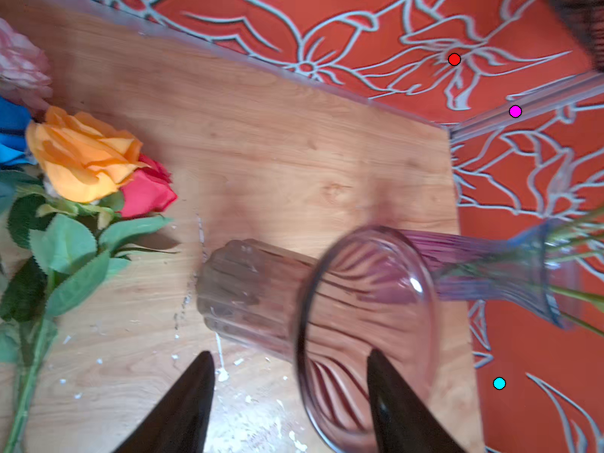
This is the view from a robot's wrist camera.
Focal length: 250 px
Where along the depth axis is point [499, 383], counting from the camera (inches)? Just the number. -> 24.2
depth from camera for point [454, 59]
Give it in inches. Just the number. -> 16.0
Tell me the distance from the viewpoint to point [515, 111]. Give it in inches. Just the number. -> 21.8
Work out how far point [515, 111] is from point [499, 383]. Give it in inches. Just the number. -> 22.3
